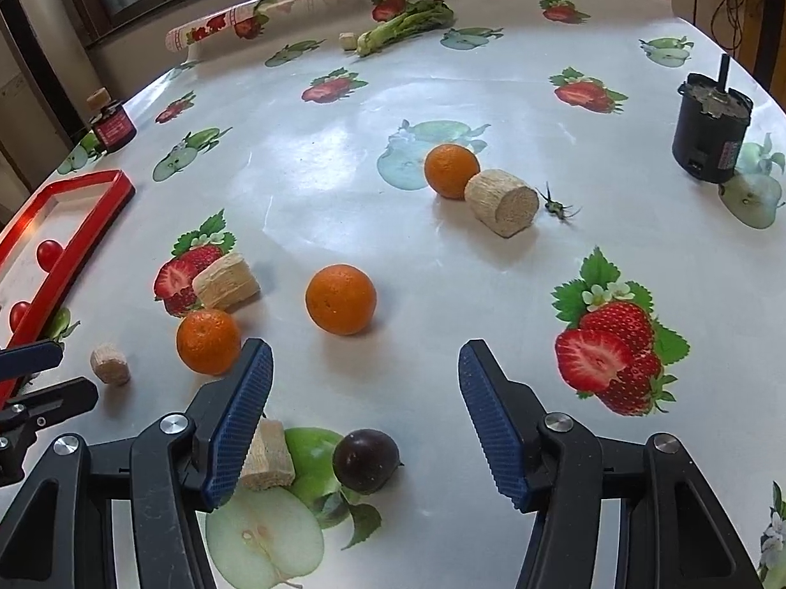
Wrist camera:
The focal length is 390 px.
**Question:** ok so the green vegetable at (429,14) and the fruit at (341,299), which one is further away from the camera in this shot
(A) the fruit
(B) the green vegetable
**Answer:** B

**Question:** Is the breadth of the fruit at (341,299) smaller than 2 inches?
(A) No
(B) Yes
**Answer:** B

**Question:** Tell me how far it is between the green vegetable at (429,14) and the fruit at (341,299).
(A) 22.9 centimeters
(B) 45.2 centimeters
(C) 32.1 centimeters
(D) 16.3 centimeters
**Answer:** B

